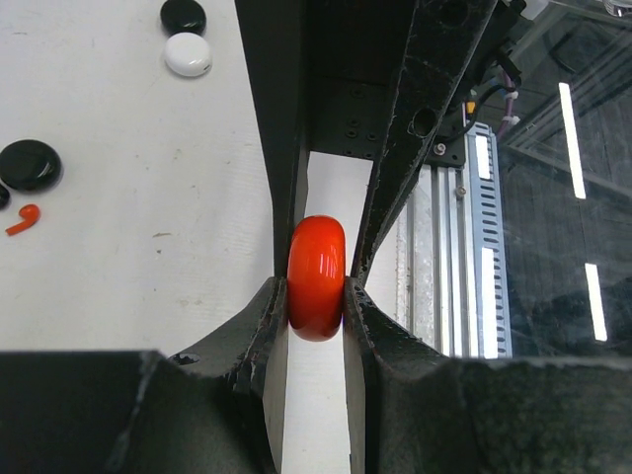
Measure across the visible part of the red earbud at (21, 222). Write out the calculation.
Physical size ≈ 3.2 cm
Edges: (9, 235), (37, 207)
Apparent size = √((37 − 9)² + (235 − 207)²) = 40 px
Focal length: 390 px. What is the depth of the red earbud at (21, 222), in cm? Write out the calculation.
Depth = focal length × physical size ÷ apparent size = 390 × 3.2 ÷ 40 = 31.2 cm
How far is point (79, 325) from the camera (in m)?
0.32
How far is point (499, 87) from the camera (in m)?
0.42
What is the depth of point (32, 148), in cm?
34.2
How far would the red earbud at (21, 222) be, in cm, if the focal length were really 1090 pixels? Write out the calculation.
Depth = focal length × physical size ÷ apparent size = 1090 × 3.2 ÷ 40 = 87.2 cm
